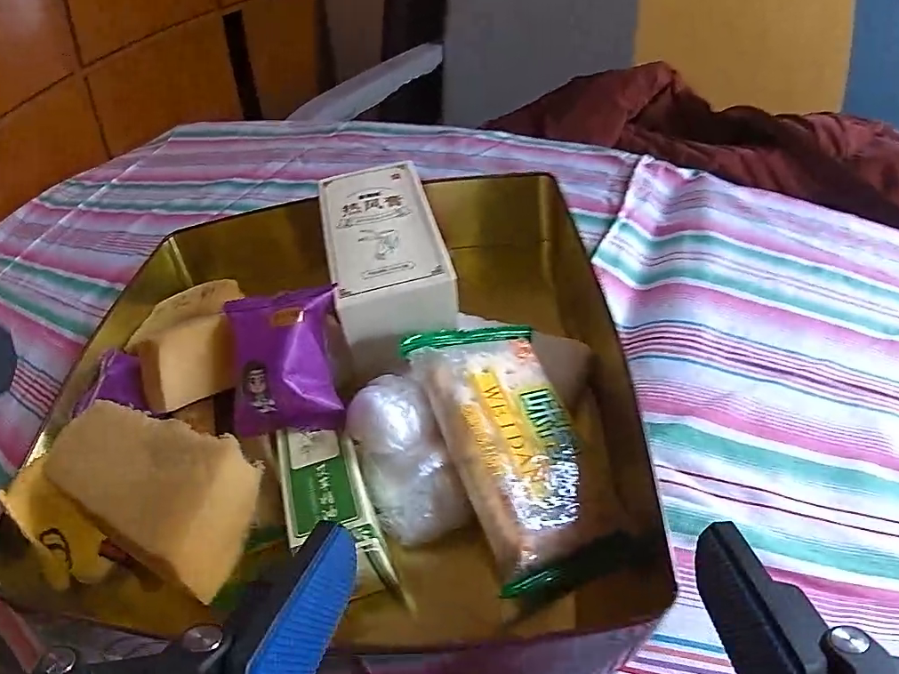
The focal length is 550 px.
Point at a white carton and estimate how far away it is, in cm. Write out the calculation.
Location: (386, 255)
Endpoints: (332, 280), (450, 254)
Span in pixels = √((450 - 332)² + (280 - 254)²) = 121 px
Actual span ≈ 5.2 cm
Distance from the camera = focal length × actual span / span in pixels = 550 × 5.2 / 121 = 23.6 cm
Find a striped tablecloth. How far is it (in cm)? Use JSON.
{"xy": [893, 397], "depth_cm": 26.4}
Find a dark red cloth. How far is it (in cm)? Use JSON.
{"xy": [759, 148], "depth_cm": 50.2}
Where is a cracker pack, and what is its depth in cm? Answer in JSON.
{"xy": [515, 451], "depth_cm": 19.6}
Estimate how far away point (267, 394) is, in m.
0.200
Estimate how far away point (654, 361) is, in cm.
28.3
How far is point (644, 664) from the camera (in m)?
0.173
